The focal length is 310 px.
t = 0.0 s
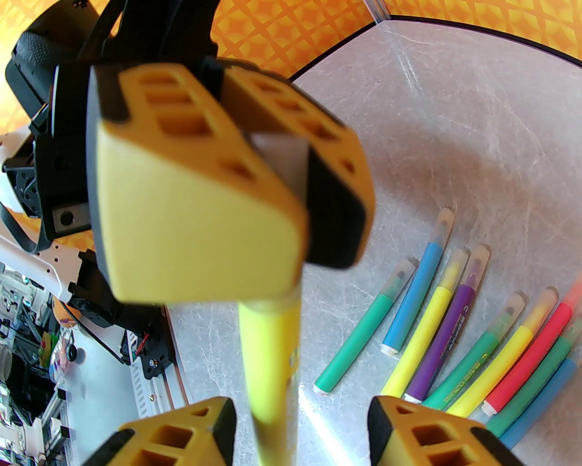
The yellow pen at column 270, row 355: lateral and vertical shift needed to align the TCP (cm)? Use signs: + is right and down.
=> (-0.7, -3.6)
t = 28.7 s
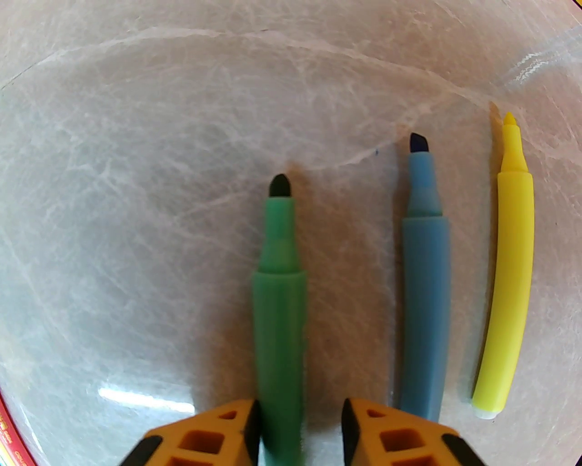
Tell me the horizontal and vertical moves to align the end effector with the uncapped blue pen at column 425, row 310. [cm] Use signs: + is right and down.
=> (+3.7, -3.0)
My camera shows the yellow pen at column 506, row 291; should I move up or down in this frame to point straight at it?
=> up
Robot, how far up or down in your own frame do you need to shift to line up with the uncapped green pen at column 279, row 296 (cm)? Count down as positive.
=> -3.9
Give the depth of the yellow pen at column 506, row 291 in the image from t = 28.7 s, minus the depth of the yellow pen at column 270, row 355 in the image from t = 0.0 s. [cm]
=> 2.7
